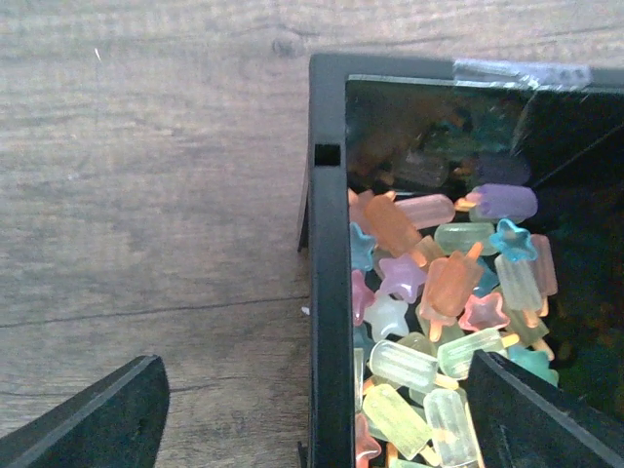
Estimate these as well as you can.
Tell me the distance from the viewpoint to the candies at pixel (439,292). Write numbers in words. Sixteen centimetres.
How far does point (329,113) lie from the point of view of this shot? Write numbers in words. Ten centimetres.
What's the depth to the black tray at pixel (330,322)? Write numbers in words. Nine centimetres.
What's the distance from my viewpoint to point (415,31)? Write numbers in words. Twenty-two centimetres.
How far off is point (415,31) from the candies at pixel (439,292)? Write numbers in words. Fifteen centimetres.
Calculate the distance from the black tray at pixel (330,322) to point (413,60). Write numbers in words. Eight centimetres.
